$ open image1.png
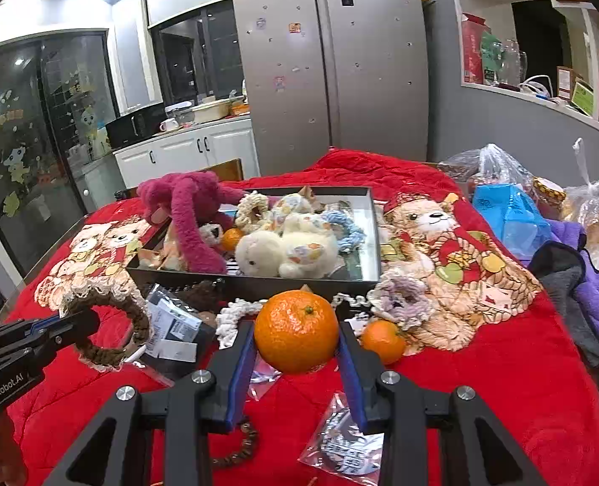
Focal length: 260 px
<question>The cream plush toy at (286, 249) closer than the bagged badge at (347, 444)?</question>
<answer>Nope</answer>
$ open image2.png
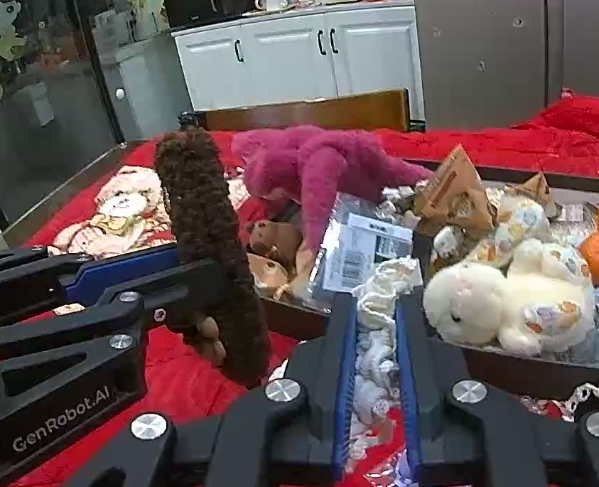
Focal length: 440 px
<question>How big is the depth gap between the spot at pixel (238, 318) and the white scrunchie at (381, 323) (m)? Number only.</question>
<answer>0.083</answer>
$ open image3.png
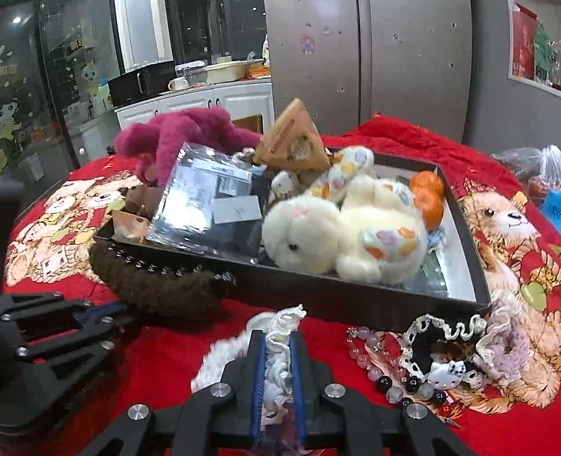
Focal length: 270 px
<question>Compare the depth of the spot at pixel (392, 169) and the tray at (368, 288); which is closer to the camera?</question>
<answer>tray at (368, 288)</answer>
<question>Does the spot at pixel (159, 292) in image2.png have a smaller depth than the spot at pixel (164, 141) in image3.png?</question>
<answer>Yep</answer>
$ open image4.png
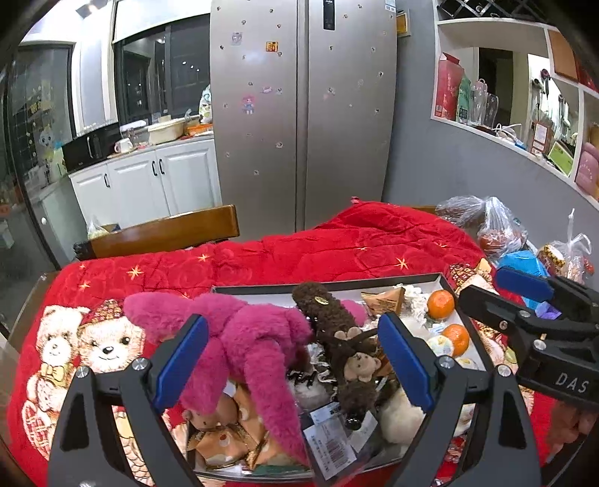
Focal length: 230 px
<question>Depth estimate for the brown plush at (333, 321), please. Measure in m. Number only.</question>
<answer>0.162</answer>
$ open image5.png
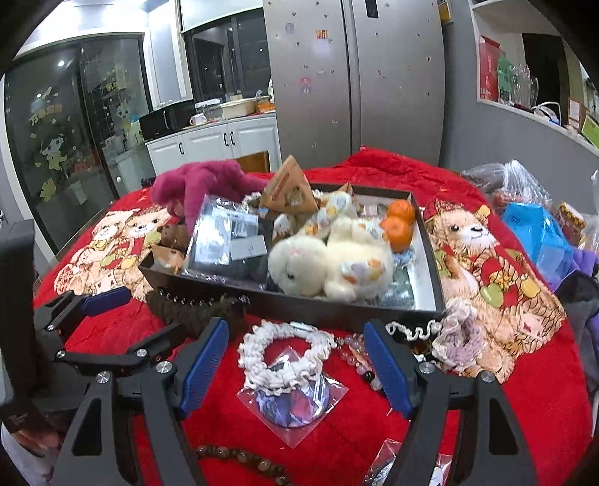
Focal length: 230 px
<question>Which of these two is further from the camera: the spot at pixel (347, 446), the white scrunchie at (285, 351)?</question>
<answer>white scrunchie at (285, 351)</answer>
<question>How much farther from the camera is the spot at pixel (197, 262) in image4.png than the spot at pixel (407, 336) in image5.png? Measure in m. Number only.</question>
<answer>0.199</answer>
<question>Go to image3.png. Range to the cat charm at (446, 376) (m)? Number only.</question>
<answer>0.110</answer>
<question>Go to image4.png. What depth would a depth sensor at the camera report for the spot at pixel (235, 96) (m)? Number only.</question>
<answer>0.818</answer>
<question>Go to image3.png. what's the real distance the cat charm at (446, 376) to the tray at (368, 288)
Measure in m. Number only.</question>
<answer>0.070</answer>
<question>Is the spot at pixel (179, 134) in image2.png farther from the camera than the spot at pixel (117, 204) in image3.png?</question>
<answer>Nope</answer>
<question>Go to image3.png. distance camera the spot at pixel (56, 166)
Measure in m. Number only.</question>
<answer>1.409</answer>
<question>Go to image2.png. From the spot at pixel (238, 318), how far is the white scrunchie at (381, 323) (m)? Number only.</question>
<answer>0.098</answer>
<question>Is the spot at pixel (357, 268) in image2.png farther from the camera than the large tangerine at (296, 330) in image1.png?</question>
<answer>Yep</answer>
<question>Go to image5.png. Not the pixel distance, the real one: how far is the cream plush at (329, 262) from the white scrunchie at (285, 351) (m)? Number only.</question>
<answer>0.081</answer>
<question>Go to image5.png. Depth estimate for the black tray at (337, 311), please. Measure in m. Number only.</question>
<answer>0.168</answer>
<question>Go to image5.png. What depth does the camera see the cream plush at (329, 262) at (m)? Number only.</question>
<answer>0.176</answer>
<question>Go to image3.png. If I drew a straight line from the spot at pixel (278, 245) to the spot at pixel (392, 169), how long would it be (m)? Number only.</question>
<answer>0.203</answer>
